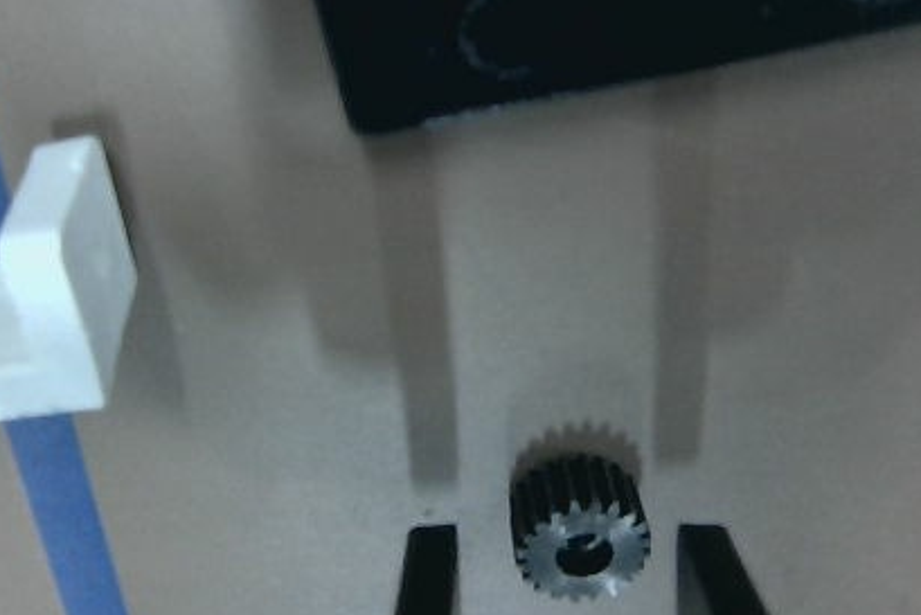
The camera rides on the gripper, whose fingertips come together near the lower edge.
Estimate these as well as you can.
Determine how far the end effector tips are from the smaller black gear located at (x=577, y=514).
0.5 inches.
